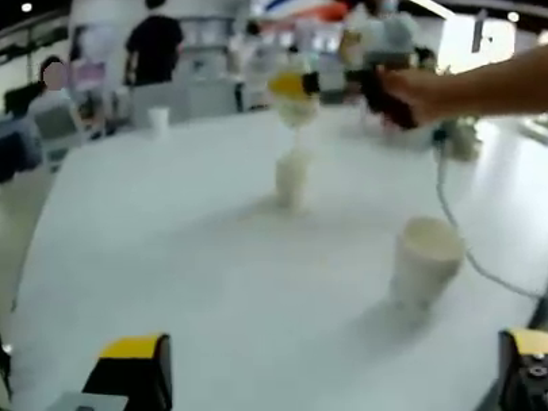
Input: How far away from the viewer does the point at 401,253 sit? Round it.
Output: It's roughly 0.26 m from the lens.
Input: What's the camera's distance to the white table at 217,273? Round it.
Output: Roughly 0.38 m.
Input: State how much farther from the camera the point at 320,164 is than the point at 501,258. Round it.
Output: Something like 0.36 m.
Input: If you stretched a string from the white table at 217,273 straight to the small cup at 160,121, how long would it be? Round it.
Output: It's about 0.80 m.
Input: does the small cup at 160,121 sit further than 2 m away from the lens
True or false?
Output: false
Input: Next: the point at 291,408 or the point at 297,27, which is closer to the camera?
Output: The closer one is the point at 291,408.
